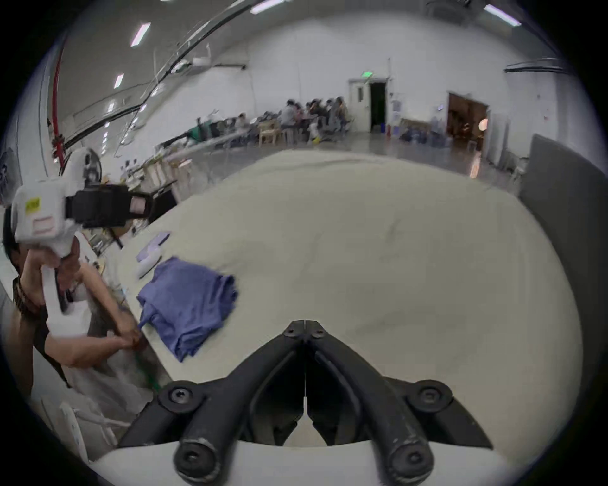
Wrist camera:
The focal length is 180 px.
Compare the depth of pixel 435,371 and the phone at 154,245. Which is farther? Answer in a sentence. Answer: Between pixel 435,371 and the phone at 154,245, the one lying at greater depth is the phone at 154,245.
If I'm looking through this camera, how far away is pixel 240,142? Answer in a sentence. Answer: The camera is separated from pixel 240,142 by 556.7 centimeters.
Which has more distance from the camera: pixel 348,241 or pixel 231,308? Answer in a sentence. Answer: Between pixel 231,308 and pixel 348,241, the one lying at greater depth is pixel 348,241.
